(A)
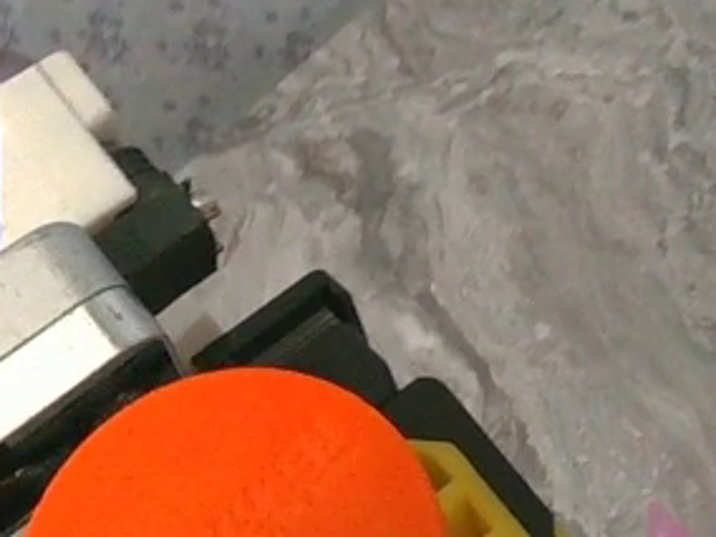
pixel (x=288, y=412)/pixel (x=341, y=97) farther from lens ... pixel (x=341, y=97)
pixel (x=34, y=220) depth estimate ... 14.9cm
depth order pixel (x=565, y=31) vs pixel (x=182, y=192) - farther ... pixel (x=565, y=31)
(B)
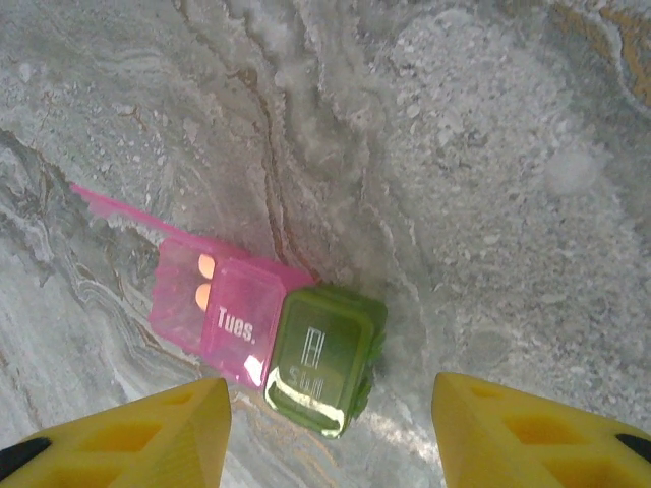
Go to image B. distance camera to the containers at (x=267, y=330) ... 12.5cm
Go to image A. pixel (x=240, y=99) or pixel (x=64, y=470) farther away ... pixel (x=240, y=99)
